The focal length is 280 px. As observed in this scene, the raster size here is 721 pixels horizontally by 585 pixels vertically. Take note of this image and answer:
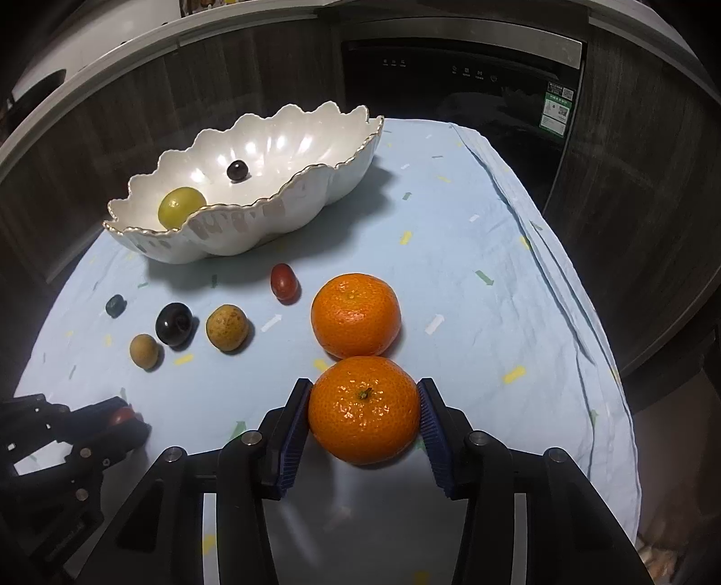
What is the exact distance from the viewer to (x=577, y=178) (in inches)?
11.72

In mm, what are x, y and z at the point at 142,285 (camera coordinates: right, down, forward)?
(-199, -10, 198)

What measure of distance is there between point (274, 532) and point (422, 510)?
2.61 inches

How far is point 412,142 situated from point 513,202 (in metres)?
0.175

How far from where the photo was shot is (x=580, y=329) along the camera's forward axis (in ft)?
0.433

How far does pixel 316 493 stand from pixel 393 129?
17.56 inches

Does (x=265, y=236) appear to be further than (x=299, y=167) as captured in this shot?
No

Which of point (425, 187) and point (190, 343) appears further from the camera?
point (425, 187)

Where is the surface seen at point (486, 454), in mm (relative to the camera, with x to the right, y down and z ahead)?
(35, 45, 62)

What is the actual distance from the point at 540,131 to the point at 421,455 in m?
0.458

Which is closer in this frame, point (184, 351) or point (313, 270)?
point (184, 351)

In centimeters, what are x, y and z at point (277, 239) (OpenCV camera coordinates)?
(-6.7, -4.4, 21.5)

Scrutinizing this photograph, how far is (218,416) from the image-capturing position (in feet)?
0.401

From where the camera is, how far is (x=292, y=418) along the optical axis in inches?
3.36

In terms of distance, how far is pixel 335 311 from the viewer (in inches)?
4.95

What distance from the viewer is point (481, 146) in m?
0.306

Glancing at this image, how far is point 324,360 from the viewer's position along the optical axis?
0.142 meters

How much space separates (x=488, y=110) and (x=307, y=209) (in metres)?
0.419

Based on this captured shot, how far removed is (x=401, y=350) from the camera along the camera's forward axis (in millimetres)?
142

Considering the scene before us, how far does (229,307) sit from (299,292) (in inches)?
1.84

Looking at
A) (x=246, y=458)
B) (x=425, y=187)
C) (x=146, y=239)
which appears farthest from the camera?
(x=425, y=187)

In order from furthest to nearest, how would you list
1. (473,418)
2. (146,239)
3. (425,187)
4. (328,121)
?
(328,121) → (425,187) → (146,239) → (473,418)

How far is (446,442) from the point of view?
0.071m
